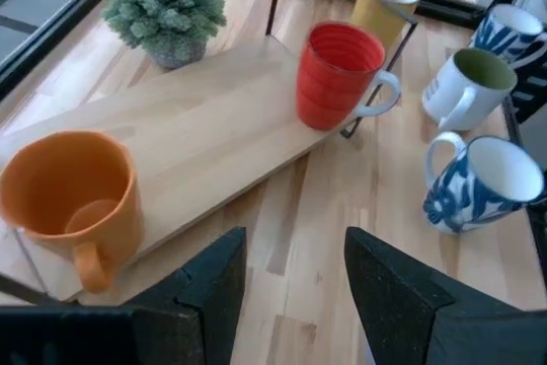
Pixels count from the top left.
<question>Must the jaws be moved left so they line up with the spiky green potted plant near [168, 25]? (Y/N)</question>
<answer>Y</answer>
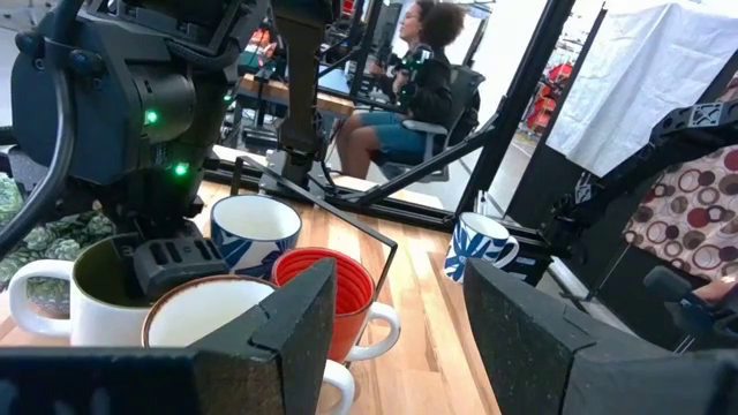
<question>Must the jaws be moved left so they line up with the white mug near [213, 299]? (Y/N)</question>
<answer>Y</answer>
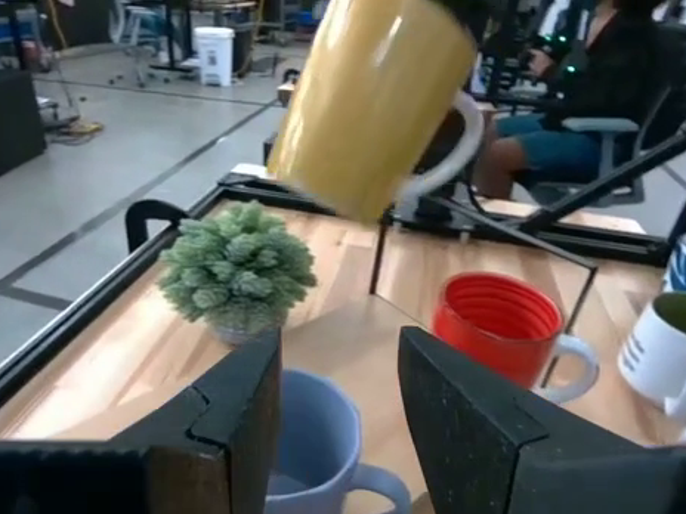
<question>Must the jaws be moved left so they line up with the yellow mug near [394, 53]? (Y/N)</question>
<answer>N</answer>
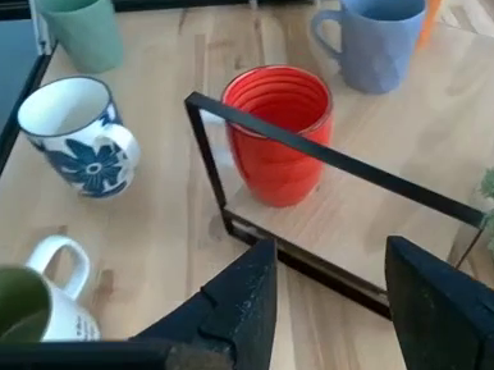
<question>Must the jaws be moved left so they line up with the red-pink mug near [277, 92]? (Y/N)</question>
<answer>Y</answer>
